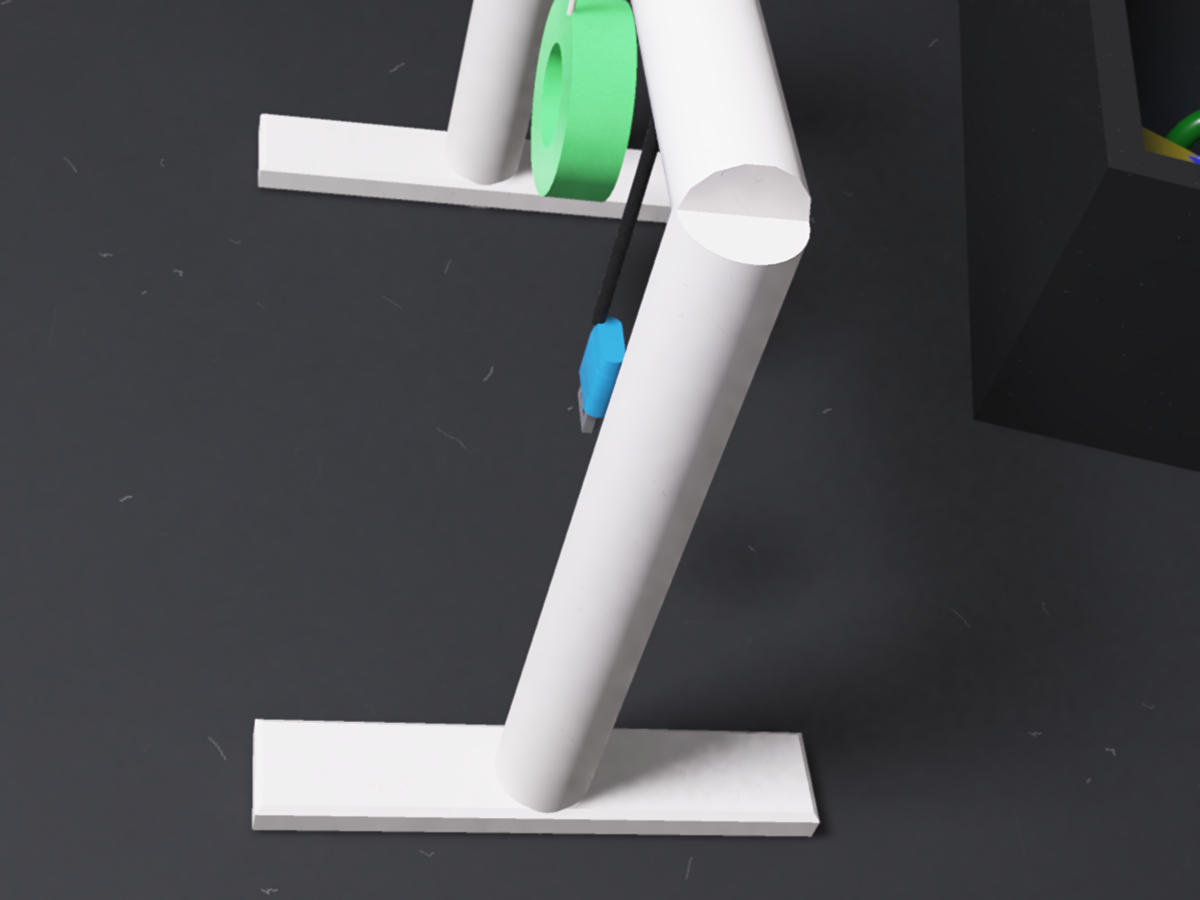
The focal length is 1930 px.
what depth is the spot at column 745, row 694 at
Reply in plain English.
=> I'd say 23.3in.
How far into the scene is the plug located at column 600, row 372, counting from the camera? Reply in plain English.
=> Looks like 19.8in.
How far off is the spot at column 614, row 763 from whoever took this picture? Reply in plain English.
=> Approximately 21.7in.
